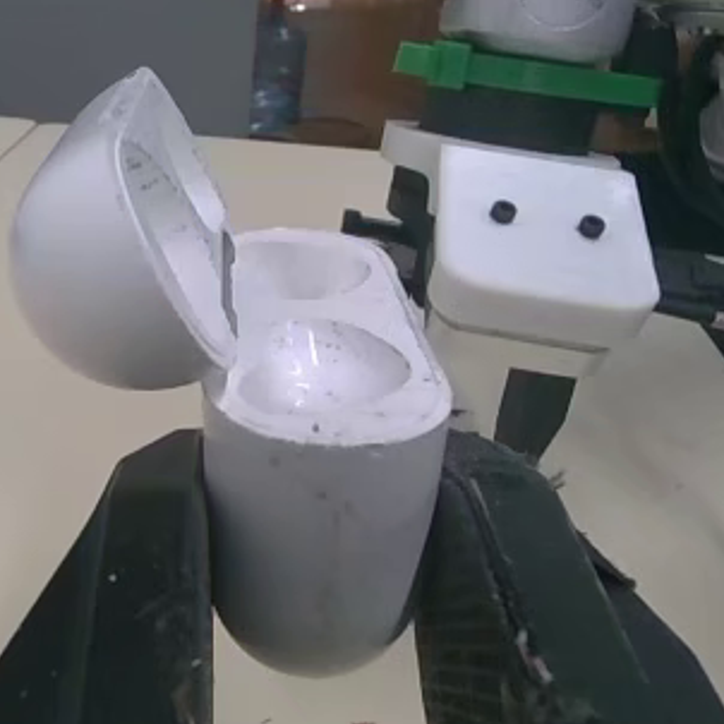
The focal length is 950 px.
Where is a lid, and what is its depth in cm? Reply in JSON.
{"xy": [121, 238], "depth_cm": 7.0}
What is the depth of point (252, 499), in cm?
7.5
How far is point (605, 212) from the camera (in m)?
0.212
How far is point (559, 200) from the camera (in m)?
0.214
